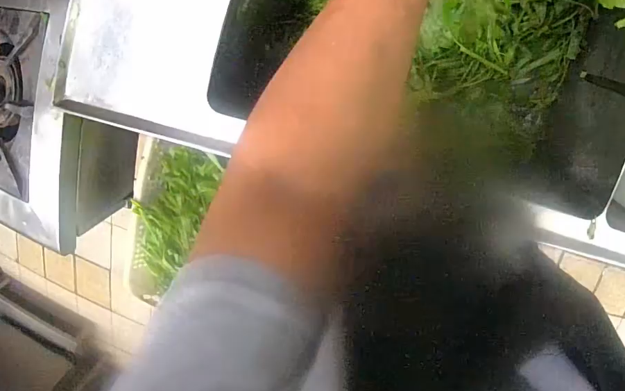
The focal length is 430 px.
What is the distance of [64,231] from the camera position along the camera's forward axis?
61.9cm

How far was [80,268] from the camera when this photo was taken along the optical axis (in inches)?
62.58

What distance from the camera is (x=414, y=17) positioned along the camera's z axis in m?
0.267

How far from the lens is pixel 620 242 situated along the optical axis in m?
0.437

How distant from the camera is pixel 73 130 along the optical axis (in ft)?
1.891

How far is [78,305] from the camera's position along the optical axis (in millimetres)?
1696
